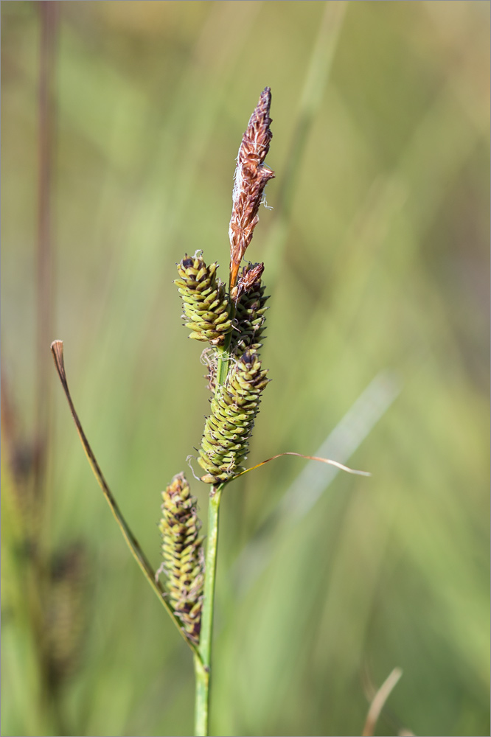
> The dried brown spikelet @ (249, 183) or the curved dry grass blade @ (110, 497): which one is farther away from the camera?
The curved dry grass blade
> Give the depth of the carex cespitosa specimen @ (239, 379) relative to the camera.
80 mm
> Less than 60 mm from the camera: is that where the cone-like green spikelet @ (183, 554) is? Answer yes or no.
No
> what depth is the surface at (237, 452) at
85 mm
> So how far is the carex cespitosa specimen @ (239, 379) from the cone-like green spikelet @ (183, 554)?
29 mm
> what is distance between the curved dry grass blade @ (110, 497) and the dried brown spikelet @ (249, 183)
46 mm
> From this vantage point, how far off is the surface at (192, 592)?
95 mm
> What's the z-distance of the surface at (194, 278) from the camera?
80 mm
